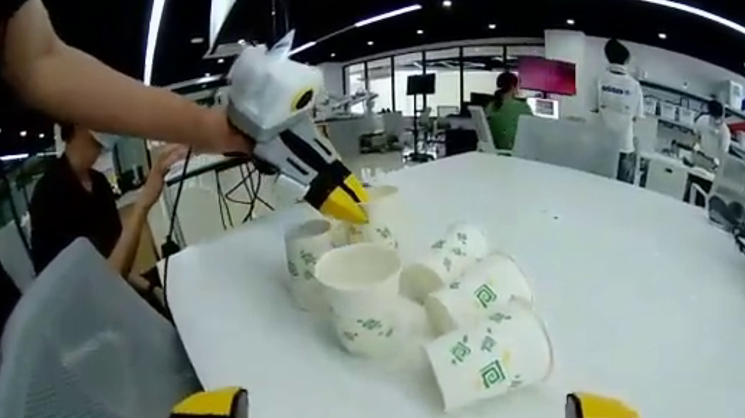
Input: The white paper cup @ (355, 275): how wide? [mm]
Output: Roughly 58 millimetres.
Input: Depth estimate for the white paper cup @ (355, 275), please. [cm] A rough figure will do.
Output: Roughly 26 centimetres.
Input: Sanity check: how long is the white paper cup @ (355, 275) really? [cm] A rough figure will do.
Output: Roughly 10 centimetres.
